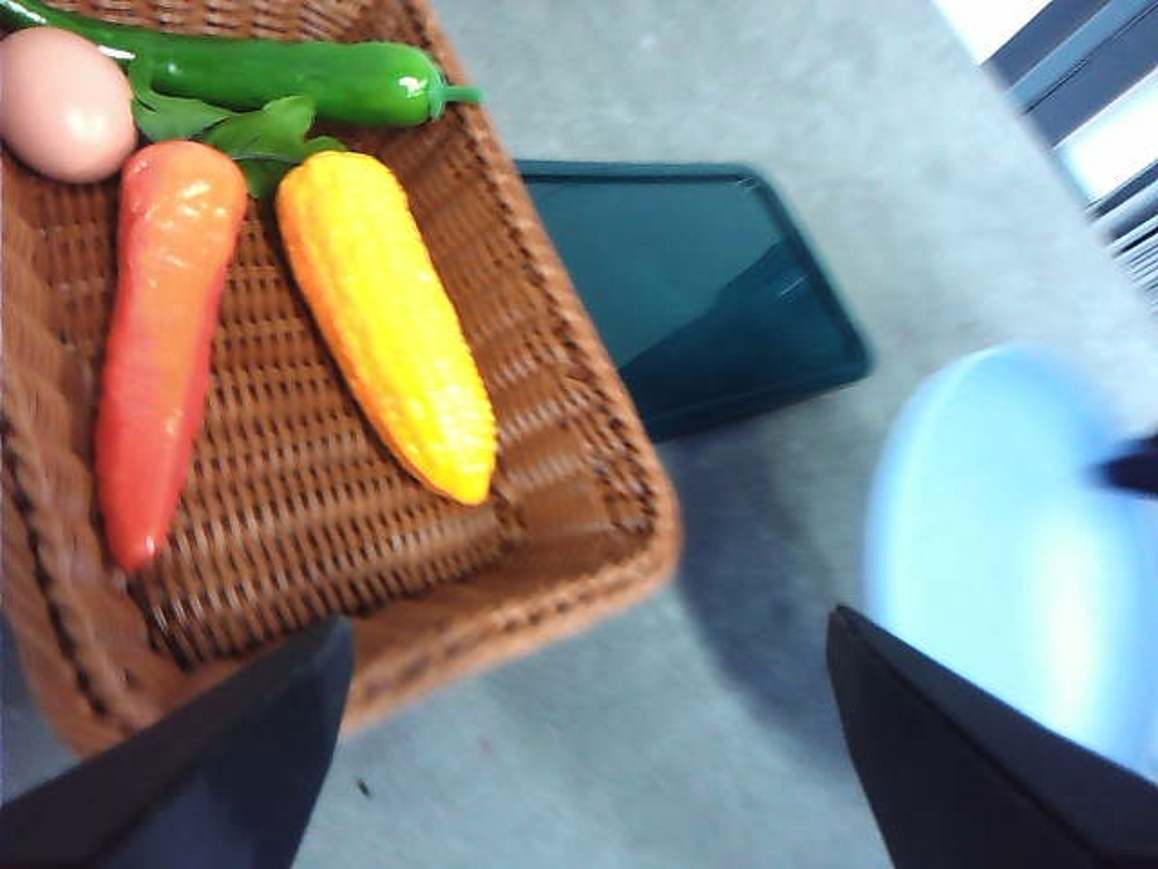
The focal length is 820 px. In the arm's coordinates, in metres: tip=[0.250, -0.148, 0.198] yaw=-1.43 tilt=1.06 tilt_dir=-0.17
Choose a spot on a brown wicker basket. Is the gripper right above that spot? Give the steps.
Brown wicker basket: pixel (581, 469)
Where the gripper would land: (322, 839)
Offset right in the image ≈ 0.062 m
Offset up in the image ≈ 0.123 m
Image right, in the arm's axes = (cos(yaw), sin(yaw)) = (cos(-1.43), sin(-1.43)) = (0.140, -0.990)
Image up, in the arm's axes = (-sin(yaw), cos(yaw)) = (0.990, 0.140)
Move = offset right · image right + offset up · image up = 0.062 · (0.140, -0.990) + 0.123 · (0.990, 0.140) = (0.130, -0.044) m
Target = tip + move = (0.250, -0.148) + (0.130, -0.044) = (0.380, -0.192) m
Distance to move = √(0.130² + (-0.044)²) = 0.137 m
Lined up (within 0.02 m)? 0.137 ≥ 0.02, so no
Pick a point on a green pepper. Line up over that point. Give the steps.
Green pepper: pixel (292, 73)
Where the gripper would land: (322, 839)
Offset right in the image ≈ -0.075 m
Offset up in the image ≈ 0.250 m
Image right, in the arm's axes = (cos(yaw), sin(yaw)) = (cos(-1.43), sin(-1.43)) = (0.140, -0.990)
Image up, in the arm's axes = (-sin(yaw), cos(yaw)) = (0.990, 0.140)
Move = offset right · image right + offset up · image up = -0.075 · (0.140, -0.990) + 0.250 · (0.990, 0.140) = (0.237, 0.109) m
Target = tip + move = (0.250, -0.148) + (0.237, 0.109) = (0.487, -0.039) m
Distance to move = √(0.237² + 0.109²) = 0.261 m
Lined up before the move (within 0.02 m)? 0.261 ≥ 0.02, so no
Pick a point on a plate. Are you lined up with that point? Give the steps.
Plate: pixel (996, 544)
Where the gripper would land: (322, 839)
Offset right in the image ≈ 0.232 m
Offset up in the image ≈ 0.114 m
Image right, in the arm's axes = (cos(yaw), sin(yaw)) = (cos(-1.43), sin(-1.43)) = (0.140, -0.990)
Image up, in the arm's axes = (-sin(yaw), cos(yaw)) = (0.990, 0.140)
Move = offset right · image right + offset up · image up = 0.232 · (0.140, -0.990) + 0.114 · (0.990, 0.140) = (0.145, -0.214) m
Target = tip + move = (0.250, -0.148) + (0.145, -0.214) = (0.395, -0.362) m
Distance to move = √(0.145² + (-0.214)²) = 0.258 m
Lined up (within 0.02 m)? 0.258 ≥ 0.02, so no
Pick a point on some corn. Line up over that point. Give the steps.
Corn: pixel (391, 324)
Where the gripper would land: (322, 839)
Offset right in the image ≈ -0.020 m (measured parallel to the ground, though from here the point appears right of the landing spot)
Offset up in the image ≈ 0.149 m
Image right, in the arm's axes = (cos(yaw), sin(yaw)) = (cos(-1.43), sin(-1.43)) = (0.140, -0.990)
Image up, in the arm's axes = (-sin(yaw), cos(yaw)) = (0.990, 0.140)
Move = offset right · image right + offset up · image up = -0.020 · (0.140, -0.990) + 0.149 · (0.990, 0.140) = (0.145, 0.041) m
Target = tip + move = (0.250, -0.148) + (0.145, 0.041) = (0.395, -0.107) m
Distance to move = √(0.145² + 0.041²) = 0.151 m
Lined up before the move (within 0.02 m)? 0.151 ≥ 0.02, so no
